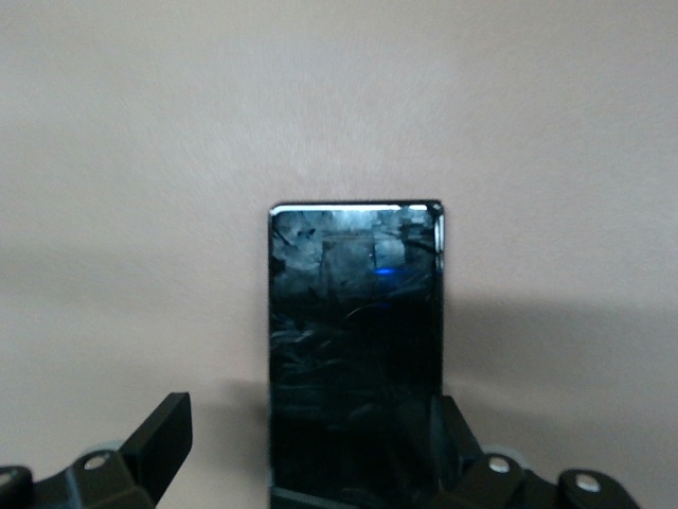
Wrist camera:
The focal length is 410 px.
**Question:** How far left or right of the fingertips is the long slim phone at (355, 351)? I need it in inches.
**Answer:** Right: 0.7 inches.

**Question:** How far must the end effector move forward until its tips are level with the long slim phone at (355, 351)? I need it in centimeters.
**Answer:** 0.7 centimeters.

